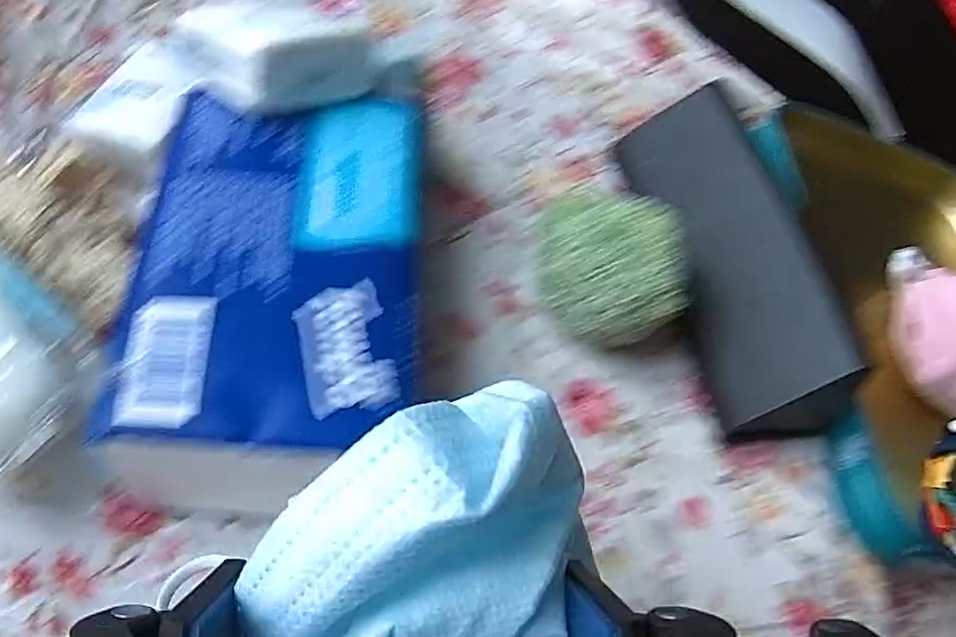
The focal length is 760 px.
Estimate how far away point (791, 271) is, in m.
0.266
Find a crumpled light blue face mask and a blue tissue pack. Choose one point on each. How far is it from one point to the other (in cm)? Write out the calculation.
Crumpled light blue face mask: pixel (423, 551), depth ≈ 11.3 cm
Blue tissue pack: pixel (281, 269), depth ≈ 22.1 cm
Difference in the image plane ≈ 7.4 cm
Depth difference = 22.1 - 11.3 = 10.8 cm
Straight-line distance = sqrt(difference in the image plane^2 + depth difference^2) = sqrt(7.4^2 + 10.8^2) = 13.1 cm
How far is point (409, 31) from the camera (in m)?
0.383
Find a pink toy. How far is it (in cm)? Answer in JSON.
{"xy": [937, 320], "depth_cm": 31.3}
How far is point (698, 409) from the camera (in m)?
0.288
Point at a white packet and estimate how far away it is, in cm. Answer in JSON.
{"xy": [281, 47], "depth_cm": 22.9}
